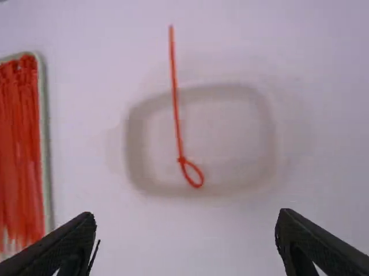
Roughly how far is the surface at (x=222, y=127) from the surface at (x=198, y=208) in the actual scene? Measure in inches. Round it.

4

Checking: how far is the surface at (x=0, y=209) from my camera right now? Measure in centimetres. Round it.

38

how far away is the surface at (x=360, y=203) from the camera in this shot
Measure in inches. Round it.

10

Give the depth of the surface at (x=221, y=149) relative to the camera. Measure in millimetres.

290

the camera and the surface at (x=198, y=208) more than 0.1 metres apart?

yes

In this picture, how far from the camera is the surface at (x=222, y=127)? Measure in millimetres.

292

